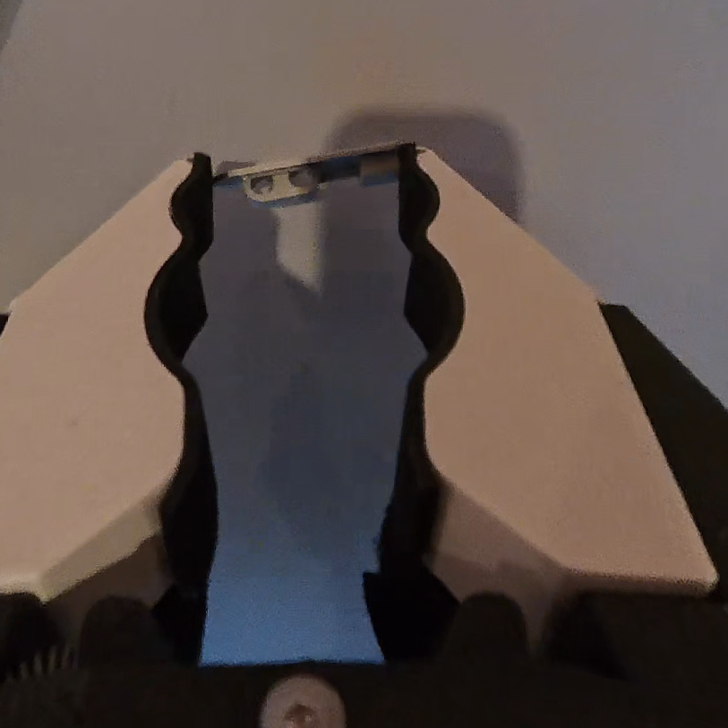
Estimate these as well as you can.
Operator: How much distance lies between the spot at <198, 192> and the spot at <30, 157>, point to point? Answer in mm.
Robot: 77mm
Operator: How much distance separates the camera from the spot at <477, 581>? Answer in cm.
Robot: 7.7cm
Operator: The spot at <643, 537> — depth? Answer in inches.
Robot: 2.9in
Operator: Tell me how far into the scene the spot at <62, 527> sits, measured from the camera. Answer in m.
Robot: 0.070m
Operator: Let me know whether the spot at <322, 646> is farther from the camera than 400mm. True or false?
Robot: False
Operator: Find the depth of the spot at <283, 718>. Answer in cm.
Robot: 5.8cm
